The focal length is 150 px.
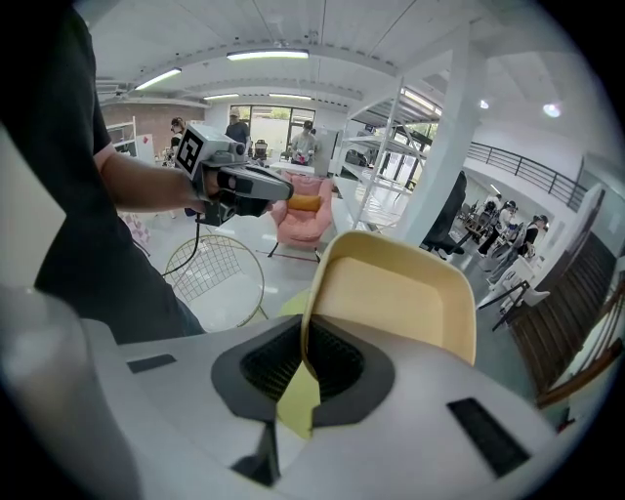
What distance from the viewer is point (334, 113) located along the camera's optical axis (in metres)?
4.377

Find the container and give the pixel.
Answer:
(391,292)

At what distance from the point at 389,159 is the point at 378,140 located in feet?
17.274

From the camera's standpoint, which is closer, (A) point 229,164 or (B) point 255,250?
(A) point 229,164

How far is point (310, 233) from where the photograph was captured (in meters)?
1.517

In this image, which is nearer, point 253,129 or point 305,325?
point 305,325

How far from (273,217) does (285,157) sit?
4.824m

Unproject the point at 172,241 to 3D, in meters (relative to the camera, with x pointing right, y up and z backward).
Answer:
(-1.963, 0.039, -1.669)

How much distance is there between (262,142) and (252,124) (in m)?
0.923

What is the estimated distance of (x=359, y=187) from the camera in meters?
2.695

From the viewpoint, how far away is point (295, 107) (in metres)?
4.346

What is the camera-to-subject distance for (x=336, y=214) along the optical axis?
263.5cm

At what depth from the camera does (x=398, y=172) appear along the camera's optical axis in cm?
519.1

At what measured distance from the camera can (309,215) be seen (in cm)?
175.6

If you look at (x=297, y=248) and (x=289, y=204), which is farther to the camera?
(x=297, y=248)

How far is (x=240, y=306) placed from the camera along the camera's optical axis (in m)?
0.760

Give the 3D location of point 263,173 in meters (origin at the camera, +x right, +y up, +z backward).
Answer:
(-0.075, 0.117, -0.222)

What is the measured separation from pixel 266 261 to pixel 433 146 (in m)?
2.068
